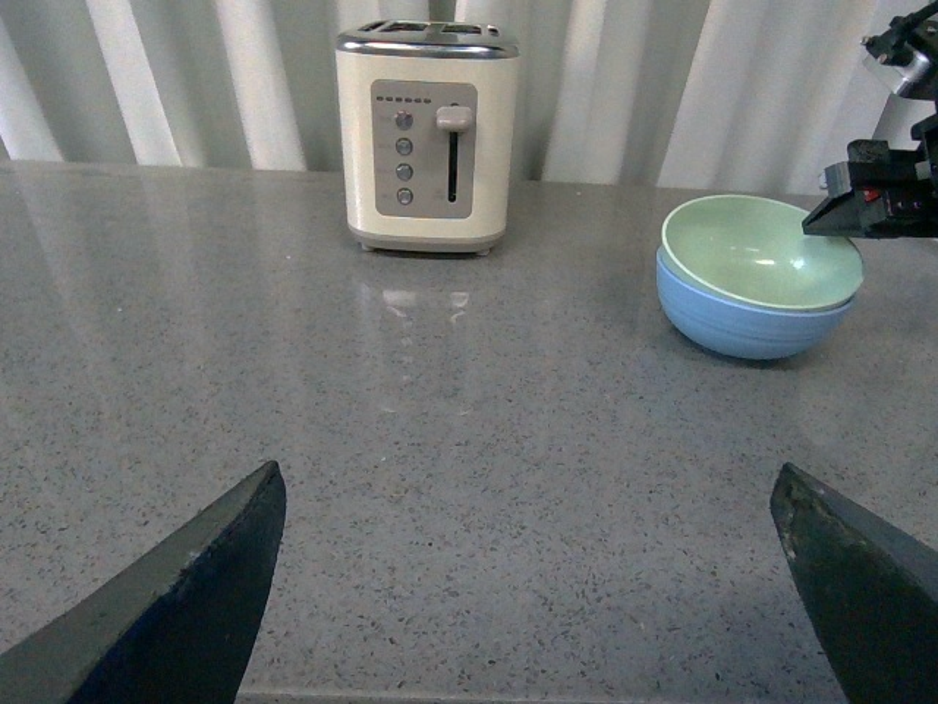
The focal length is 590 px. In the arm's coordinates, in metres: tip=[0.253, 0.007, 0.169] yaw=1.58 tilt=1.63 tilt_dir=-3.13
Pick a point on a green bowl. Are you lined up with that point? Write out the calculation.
Green bowl: pixel (740, 248)
Where the gripper would land if lowered vertically: below the picture
Gap right in the picture ~ 0.209 m
Gap up in the picture ~ 0.371 m
Picture right, in the arm's axes = (cos(yaw), sin(yaw)) = (cos(1.58), sin(1.58)) = (-0.009, 1.000)
Picture up, in the arm's axes = (-sin(yaw), cos(yaw)) = (-1.000, -0.009)
Move = gap right * picture right + gap up * picture up = 0.209 * (-0.009, 1.000) + 0.371 * (-1.000, -0.009) = (-0.373, 0.206) m
New position = tip + move = (0.253, 0.007) + (-0.373, 0.206) = (-0.120, 0.213) m
Length of the move = sqrt((-0.373)**2 + 0.206**2) = 0.426 m
Lined up (within 0.02 m)? 0.426 >= 0.02, so no
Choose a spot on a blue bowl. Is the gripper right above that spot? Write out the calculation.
Blue bowl: pixel (743, 330)
Where the gripper would land if lowered vertically: below the picture
Gap right in the picture ~ 0.172 m
Gap up in the picture ~ 0.265 m
Picture right, in the arm's axes = (cos(yaw), sin(yaw)) = (cos(1.58), sin(1.58)) = (-0.009, 1.000)
Picture up, in the arm's axes = (-sin(yaw), cos(yaw)) = (-1.000, -0.009)
Move = gap right * picture right + gap up * picture up = 0.172 * (-0.009, 1.000) + 0.265 * (-1.000, -0.009) = (-0.267, 0.170) m
New position = tip + move = (0.253, 0.007) + (-0.267, 0.170) = (-0.014, 0.177) m
Length of the move = sqrt((-0.267)**2 + 0.170**2) = 0.317 m
Lined up (within 0.02 m)? 0.317 >= 0.02, so no
